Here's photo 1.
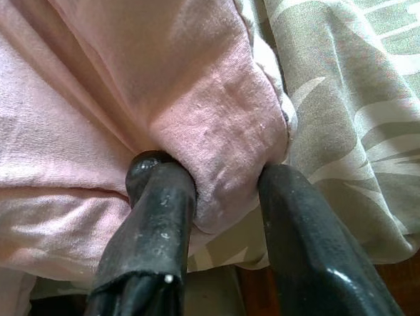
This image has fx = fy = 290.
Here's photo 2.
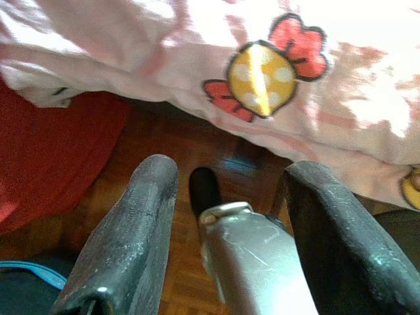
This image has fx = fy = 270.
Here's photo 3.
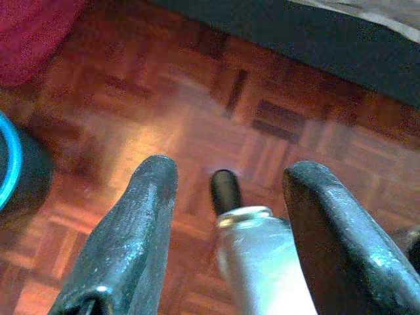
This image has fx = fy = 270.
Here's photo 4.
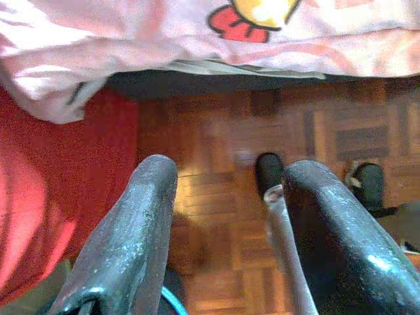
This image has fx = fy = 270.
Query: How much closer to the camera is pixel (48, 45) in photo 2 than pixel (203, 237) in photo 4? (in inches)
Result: 18.8 inches.
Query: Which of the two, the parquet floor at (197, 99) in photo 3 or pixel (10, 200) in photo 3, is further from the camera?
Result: The parquet floor at (197, 99) in photo 3.
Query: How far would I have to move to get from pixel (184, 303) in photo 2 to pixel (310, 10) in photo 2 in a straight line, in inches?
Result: ~27.8 inches.
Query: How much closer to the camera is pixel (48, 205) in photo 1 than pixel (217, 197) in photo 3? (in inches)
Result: 21.5 inches.
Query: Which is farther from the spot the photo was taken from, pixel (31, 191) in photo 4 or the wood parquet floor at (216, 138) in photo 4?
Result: The wood parquet floor at (216, 138) in photo 4.
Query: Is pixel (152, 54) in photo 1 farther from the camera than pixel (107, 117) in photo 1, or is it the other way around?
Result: Pixel (107, 117) in photo 1.
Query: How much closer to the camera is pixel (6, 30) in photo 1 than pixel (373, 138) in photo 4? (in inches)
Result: 22.4 inches.
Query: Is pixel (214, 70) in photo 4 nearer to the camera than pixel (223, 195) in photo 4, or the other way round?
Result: Pixel (214, 70) in photo 4.
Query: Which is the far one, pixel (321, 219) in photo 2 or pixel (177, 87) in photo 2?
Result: Pixel (177, 87) in photo 2.
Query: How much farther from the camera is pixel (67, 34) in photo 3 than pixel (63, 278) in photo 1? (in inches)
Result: 21.1 inches.
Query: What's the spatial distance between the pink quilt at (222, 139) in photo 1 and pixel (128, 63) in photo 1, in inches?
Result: ~1.3 inches.
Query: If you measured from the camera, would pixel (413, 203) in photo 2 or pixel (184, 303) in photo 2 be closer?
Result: Pixel (413, 203) in photo 2.
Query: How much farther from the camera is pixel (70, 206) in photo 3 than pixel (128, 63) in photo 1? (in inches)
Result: 22.4 inches.
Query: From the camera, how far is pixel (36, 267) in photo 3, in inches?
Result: ~25.3 inches.
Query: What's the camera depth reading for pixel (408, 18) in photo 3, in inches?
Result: ~15.8 inches.
